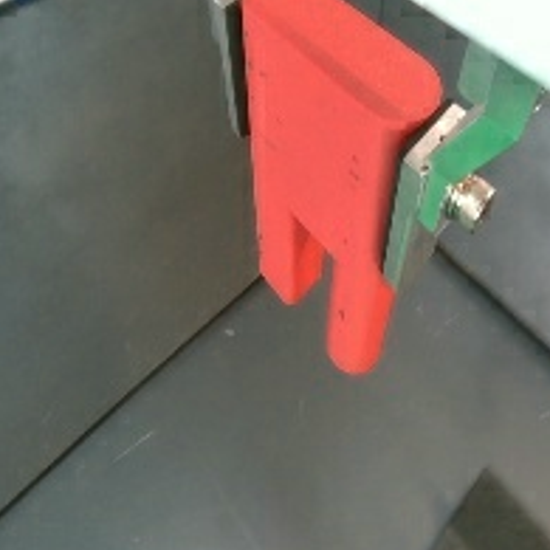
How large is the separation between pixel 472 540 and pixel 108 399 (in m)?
0.26

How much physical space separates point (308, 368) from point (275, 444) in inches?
2.12

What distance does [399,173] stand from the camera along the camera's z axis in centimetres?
11.9

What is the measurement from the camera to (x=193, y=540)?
298 millimetres

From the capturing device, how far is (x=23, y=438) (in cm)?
30.6

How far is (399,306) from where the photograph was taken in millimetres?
378

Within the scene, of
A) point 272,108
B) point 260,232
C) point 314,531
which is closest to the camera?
point 272,108

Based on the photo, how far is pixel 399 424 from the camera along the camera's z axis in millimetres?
331

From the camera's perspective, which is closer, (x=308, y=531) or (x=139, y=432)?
(x=308, y=531)

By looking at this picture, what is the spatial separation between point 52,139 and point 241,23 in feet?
0.70

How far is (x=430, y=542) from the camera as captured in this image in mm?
293

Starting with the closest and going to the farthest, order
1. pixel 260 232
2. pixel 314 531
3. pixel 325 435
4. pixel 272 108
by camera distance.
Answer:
pixel 272 108 < pixel 260 232 < pixel 314 531 < pixel 325 435

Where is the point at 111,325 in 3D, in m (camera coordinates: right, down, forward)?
(-0.119, 0.028, 0.328)

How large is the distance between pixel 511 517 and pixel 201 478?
20.6 cm

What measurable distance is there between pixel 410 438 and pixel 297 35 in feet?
0.87

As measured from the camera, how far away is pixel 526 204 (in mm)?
360

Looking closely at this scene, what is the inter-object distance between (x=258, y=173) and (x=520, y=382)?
287 millimetres

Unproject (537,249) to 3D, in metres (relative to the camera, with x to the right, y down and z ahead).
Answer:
(0.220, -0.016, 0.355)

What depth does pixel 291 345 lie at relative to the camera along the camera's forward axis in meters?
0.36

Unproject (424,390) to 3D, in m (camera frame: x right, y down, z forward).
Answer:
(0.119, 0.069, 0.343)

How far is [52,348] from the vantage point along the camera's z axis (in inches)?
12.24

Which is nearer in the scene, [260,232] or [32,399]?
[260,232]
